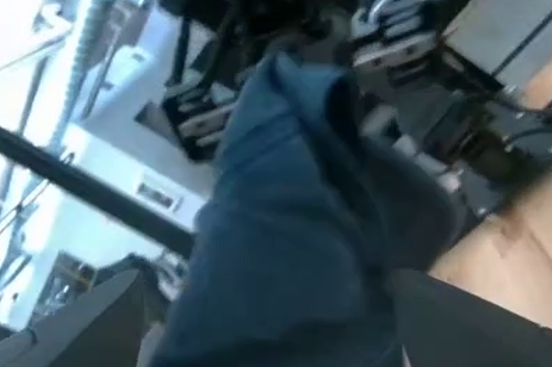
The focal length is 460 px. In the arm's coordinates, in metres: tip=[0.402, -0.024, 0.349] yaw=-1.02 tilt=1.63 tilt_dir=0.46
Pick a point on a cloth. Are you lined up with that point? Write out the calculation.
Cloth: at (276, 237)
Spot straight below the gripper: below the picture
Gap right in the picture: about -0.005 m
Gap up in the picture: about 0.077 m
Picture right, in the arm's axes = (cos(yaw), sin(yaw)) = (cos(-1.02), sin(-1.02)) = (0.523, -0.852)
Picture up, in the arm's axes = (-sin(yaw), cos(yaw)) = (0.852, 0.523)
Move = gap right * picture right + gap up * picture up = -0.005 * (0.523, -0.852) + 0.077 * (0.852, 0.523) = (0.063, 0.045) m
Target = tip + move = (0.402, -0.024) + (0.063, 0.045) = (0.465, 0.021) m
Distance to move = sqrt(0.063^2 + 0.045^2) = 0.077 m
Lined up (within 0.02 m)? 0.077 >= 0.02, so no
